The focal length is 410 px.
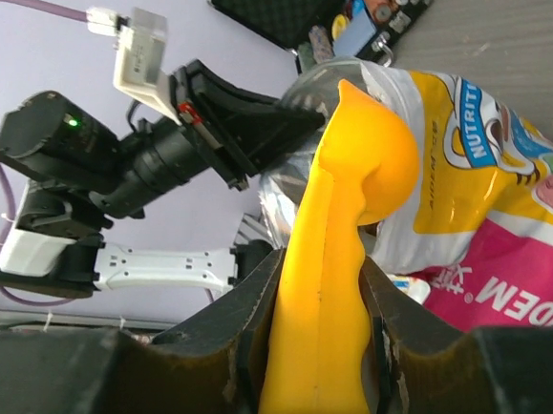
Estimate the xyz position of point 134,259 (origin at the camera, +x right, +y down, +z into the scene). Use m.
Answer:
(-0.203, 0.077, 0.624)

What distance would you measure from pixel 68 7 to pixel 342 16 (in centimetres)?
48.0

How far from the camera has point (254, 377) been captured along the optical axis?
82 millimetres

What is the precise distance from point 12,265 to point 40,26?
419mm

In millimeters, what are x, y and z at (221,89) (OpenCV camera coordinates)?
(-46, -100, 360)

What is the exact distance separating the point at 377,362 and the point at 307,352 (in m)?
0.015

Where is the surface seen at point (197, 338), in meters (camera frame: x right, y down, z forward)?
(-0.013, 0.023, 0.072)

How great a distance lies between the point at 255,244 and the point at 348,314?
567 millimetres

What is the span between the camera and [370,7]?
71.3 cm

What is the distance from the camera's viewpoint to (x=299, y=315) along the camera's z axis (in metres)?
0.096

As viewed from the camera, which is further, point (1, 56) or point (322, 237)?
point (1, 56)

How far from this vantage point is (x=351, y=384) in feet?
0.275

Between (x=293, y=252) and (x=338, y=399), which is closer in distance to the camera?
(x=338, y=399)

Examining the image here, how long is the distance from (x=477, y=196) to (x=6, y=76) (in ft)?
2.505

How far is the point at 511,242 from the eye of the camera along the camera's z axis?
0.281 metres

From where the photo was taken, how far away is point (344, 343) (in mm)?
91

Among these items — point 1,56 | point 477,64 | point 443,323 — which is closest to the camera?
point 443,323

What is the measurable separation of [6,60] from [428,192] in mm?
745

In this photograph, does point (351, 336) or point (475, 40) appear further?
point (475, 40)

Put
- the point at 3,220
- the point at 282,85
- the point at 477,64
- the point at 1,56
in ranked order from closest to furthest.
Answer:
the point at 477,64 → the point at 1,56 → the point at 3,220 → the point at 282,85

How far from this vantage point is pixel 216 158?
1.156ft

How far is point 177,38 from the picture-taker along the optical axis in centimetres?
82.7

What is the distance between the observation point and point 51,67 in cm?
74.7
